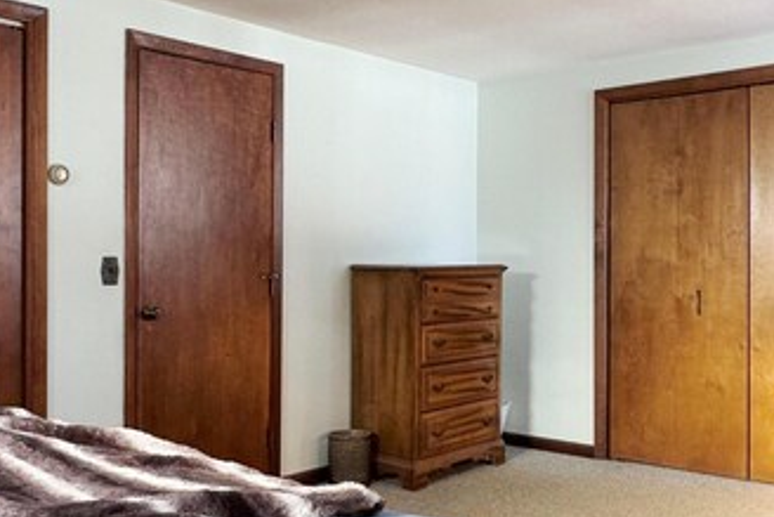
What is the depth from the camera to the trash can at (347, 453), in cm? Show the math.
Opposite edges: (350, 428), (351, 482)
Actual size across the line of sight ~ 27.0 cm
Size in the image = sqrt((351 - 350)**2 + (482 - 428)**2) = 54 px
Focal length ~ 880 px
Distance from the camera = focal length * actual size / size in the image = 880 * 27.0 / 54 = 440.0 cm
